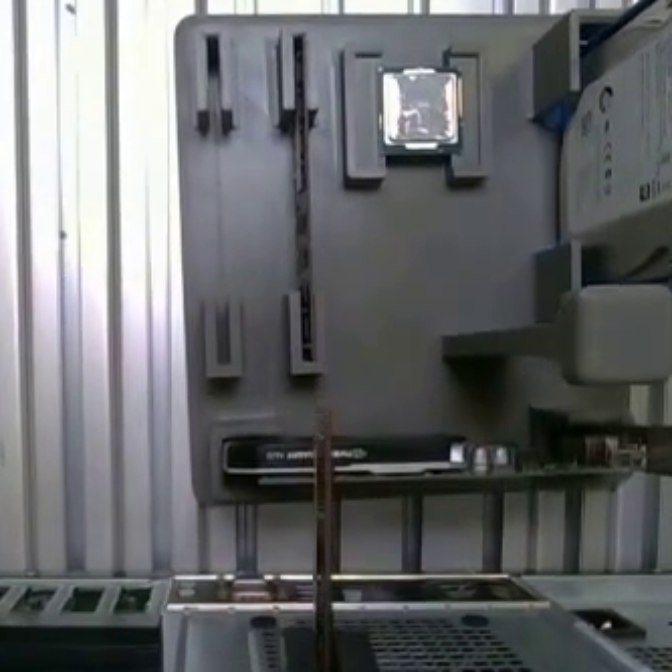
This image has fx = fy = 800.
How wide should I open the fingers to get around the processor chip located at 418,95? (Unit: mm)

Roughly 34mm.

